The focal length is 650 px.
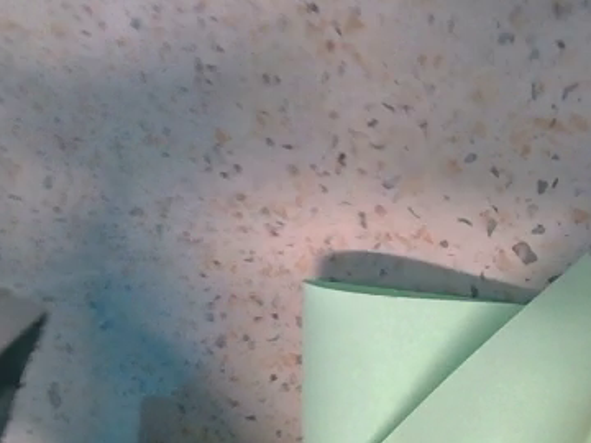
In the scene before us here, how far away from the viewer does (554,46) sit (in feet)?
0.375

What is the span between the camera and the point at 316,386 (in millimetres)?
148

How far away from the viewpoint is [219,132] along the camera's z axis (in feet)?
0.538

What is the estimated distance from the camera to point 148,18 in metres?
0.177

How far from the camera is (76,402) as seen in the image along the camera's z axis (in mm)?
210

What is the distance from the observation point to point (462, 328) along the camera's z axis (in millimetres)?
125

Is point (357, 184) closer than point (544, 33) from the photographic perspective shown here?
No

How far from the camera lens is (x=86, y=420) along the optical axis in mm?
207

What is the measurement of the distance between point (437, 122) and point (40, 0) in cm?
14.2

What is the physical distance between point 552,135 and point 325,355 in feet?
0.221

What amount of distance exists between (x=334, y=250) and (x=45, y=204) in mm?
113

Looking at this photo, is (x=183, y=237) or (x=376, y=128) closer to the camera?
(x=376, y=128)

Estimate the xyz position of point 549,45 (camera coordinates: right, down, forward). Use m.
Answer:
(0.045, -0.032, 0.115)

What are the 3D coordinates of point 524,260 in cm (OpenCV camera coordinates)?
(4.3, 0.7, 11.9)

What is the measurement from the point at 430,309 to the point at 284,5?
7.6 centimetres

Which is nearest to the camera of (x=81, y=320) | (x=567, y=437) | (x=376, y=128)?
(x=567, y=437)

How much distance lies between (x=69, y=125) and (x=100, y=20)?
0.034m

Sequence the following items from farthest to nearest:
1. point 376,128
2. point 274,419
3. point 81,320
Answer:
point 81,320 → point 274,419 → point 376,128

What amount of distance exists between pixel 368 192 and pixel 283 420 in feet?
0.202

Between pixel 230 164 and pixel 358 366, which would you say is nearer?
pixel 358 366

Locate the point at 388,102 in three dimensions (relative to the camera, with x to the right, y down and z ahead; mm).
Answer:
(19, -25, 135)

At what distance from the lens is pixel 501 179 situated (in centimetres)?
12.1

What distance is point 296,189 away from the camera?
151 mm
